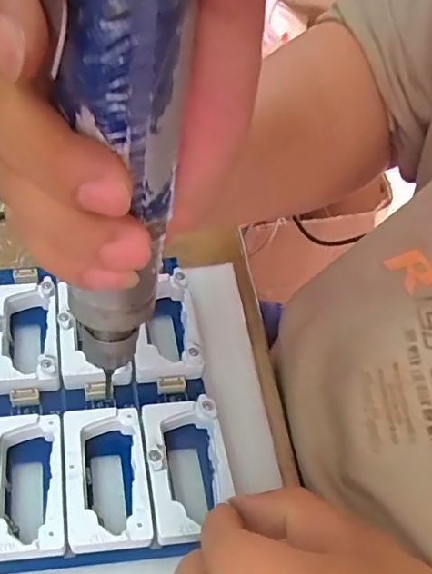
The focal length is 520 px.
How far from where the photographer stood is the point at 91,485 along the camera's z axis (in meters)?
0.251

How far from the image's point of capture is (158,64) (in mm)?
144

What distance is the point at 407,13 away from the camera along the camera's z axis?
307 mm

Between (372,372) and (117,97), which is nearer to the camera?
(117,97)

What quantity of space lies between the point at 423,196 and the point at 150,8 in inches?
6.80

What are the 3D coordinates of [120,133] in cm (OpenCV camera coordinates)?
(-2.9, -4.2, 15.0)

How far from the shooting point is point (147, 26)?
5.34 inches

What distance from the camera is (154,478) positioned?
242mm

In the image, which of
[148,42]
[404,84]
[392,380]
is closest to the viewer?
[148,42]

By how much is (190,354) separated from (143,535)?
0.102 m

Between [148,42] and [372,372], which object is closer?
[148,42]

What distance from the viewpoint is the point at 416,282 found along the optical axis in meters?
0.286

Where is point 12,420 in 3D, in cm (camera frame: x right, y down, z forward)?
(-10.7, 7.0, 24.8)

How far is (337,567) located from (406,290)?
0.511 feet

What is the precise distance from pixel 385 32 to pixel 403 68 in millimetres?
21

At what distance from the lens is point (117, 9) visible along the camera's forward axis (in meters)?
0.131

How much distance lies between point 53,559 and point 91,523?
27 millimetres

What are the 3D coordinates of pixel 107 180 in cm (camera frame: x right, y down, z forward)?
(-3.2, -2.9, 14.8)

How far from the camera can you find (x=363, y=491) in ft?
0.833

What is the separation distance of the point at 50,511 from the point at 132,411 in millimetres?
66

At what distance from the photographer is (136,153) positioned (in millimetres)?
156

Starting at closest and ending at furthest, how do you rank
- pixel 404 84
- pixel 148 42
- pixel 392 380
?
pixel 148 42 → pixel 392 380 → pixel 404 84
